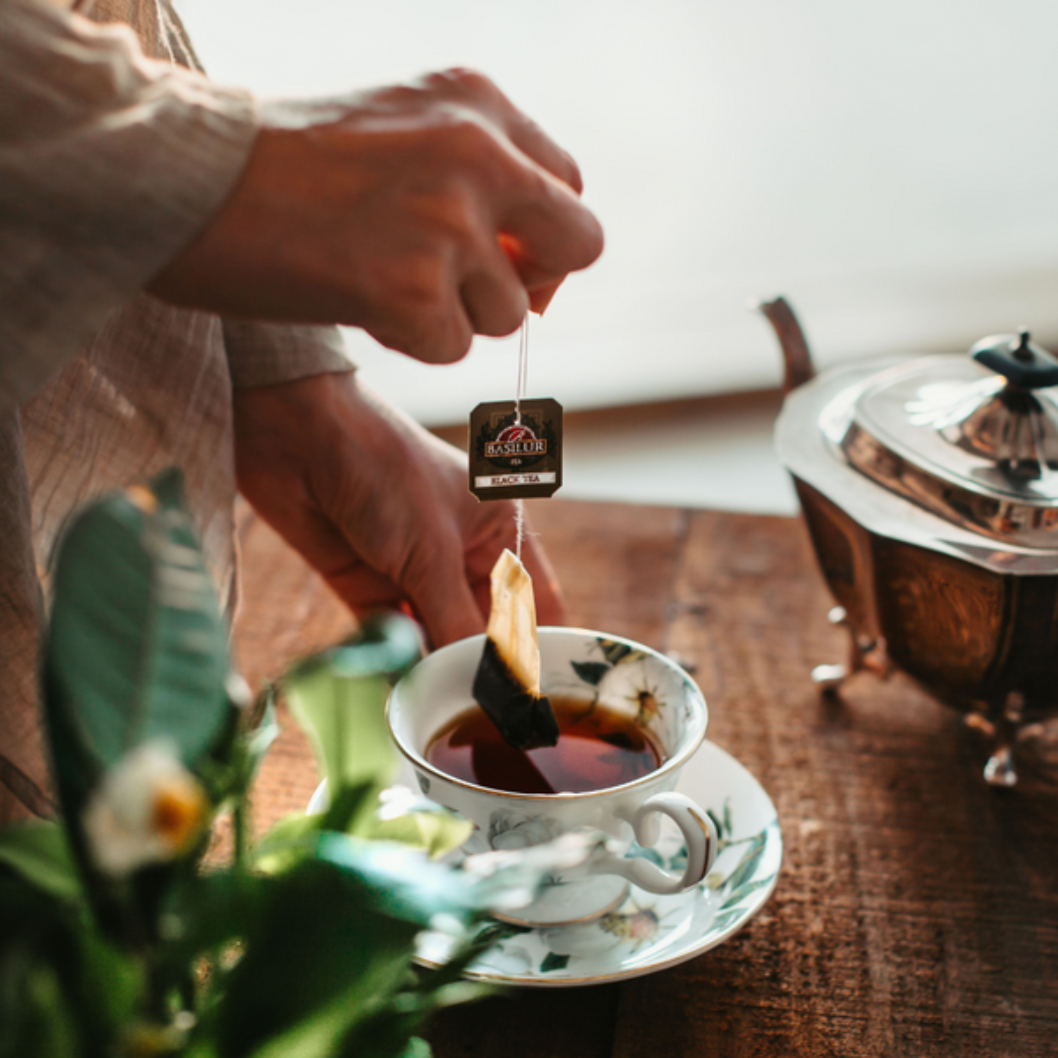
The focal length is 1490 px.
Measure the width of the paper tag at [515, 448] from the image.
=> approximately 2.9 cm
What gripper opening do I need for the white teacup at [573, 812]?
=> approximately 9.1 cm
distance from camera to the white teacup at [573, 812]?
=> approximately 42.3 cm
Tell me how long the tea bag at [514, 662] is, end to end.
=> approximately 6.1 cm
